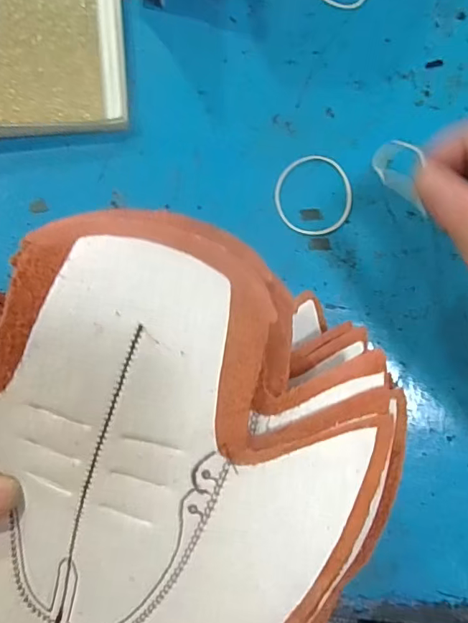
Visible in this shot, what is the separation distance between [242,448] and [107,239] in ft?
0.286

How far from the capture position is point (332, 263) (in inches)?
12.50

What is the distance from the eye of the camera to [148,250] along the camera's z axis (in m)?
0.177

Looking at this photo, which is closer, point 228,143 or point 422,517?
point 422,517

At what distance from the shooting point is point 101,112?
0.315m

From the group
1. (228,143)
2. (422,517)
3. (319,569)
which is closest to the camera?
(319,569)

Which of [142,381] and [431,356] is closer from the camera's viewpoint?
[142,381]

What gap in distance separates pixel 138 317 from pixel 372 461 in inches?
3.86

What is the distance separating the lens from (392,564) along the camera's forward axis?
291 millimetres

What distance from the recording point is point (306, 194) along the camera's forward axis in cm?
32.3

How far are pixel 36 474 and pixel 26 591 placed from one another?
0.185 feet

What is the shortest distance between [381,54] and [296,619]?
0.346m

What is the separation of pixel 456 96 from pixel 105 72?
0.237 meters

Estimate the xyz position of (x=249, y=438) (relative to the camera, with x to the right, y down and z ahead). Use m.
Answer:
(0.005, 0.044, 0.167)

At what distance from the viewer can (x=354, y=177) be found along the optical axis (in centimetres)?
32.4

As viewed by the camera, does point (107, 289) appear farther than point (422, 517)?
No

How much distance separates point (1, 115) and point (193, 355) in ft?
0.756

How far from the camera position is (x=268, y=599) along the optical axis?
0.162 metres

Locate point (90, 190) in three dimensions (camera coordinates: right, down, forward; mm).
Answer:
(-92, -77, 319)

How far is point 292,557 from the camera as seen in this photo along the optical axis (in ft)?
0.534

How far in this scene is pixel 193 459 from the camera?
164mm

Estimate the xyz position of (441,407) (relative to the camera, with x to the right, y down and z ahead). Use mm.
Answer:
(133, 62, 307)

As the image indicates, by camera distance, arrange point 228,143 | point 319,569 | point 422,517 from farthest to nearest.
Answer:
point 228,143
point 422,517
point 319,569
